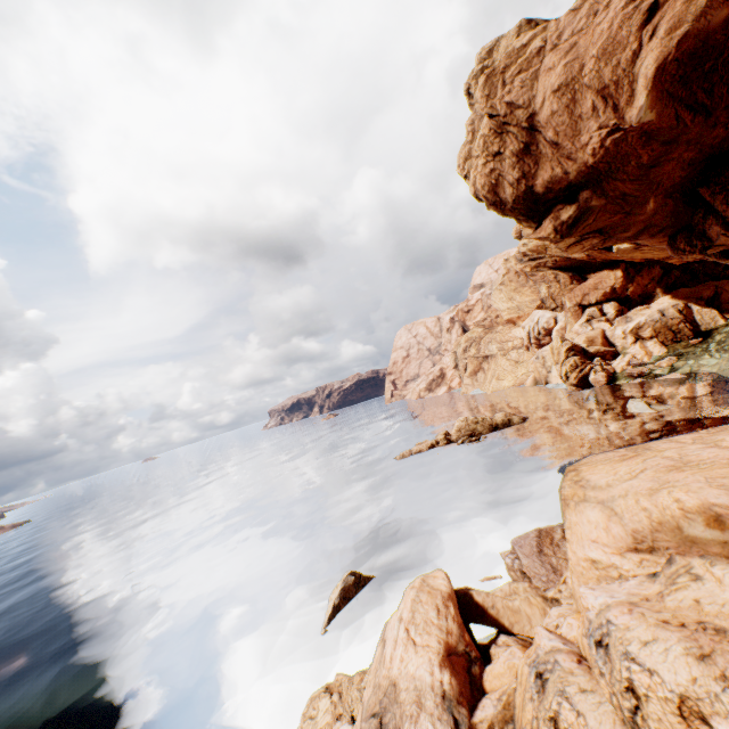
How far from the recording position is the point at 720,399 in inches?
1254

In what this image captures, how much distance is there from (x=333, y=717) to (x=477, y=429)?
127ft

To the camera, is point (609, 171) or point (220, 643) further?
point (609, 171)

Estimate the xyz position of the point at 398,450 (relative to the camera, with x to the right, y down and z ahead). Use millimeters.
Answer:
(4751, 12158, 51531)

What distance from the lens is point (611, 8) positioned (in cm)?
2245

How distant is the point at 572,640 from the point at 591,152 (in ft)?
96.9

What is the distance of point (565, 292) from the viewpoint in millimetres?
71750

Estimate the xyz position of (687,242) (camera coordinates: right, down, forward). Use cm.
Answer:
(2763, -1048, 3119)

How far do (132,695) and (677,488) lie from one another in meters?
24.1

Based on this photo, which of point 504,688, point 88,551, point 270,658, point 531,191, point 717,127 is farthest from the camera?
point 88,551

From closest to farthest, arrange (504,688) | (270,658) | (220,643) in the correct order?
1. (504,688)
2. (270,658)
3. (220,643)

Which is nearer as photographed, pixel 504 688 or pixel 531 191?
pixel 504 688

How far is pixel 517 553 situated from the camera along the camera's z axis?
15547 mm

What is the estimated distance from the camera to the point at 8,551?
70.7 m

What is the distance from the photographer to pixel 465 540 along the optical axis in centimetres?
2175

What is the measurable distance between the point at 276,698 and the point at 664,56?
36751mm

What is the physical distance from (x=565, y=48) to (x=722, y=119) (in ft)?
35.5

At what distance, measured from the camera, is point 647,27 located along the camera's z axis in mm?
20797

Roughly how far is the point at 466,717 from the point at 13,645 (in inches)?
1498

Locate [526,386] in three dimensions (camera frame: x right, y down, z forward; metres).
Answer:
(32.23, 4.41, 72.38)

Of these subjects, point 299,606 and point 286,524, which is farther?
point 286,524

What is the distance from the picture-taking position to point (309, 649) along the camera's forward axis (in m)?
16.6

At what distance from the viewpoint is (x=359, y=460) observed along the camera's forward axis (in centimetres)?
5303
